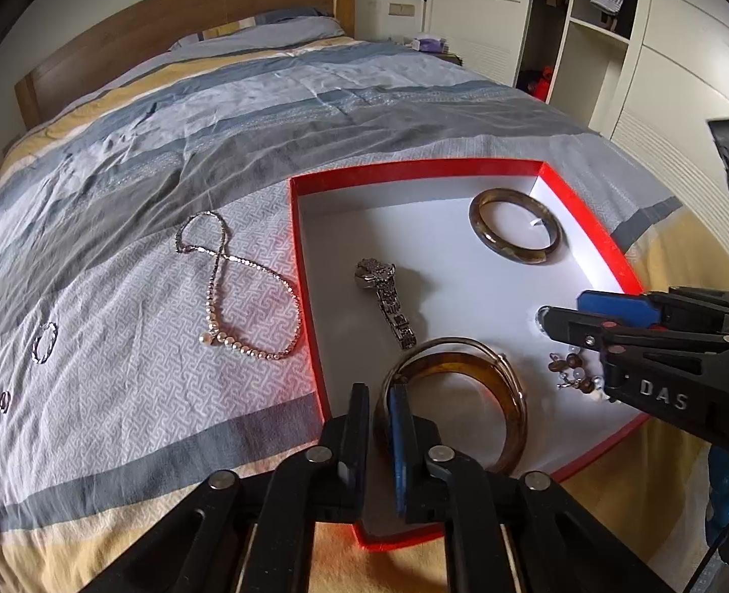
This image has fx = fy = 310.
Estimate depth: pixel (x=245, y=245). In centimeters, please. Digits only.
20.9
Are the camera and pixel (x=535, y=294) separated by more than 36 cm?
Nope.
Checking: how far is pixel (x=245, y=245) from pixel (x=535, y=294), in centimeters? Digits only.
20.1
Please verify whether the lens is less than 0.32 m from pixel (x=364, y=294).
Yep.
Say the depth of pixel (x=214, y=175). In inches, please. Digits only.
10.7
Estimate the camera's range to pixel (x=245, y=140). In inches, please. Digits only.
12.6
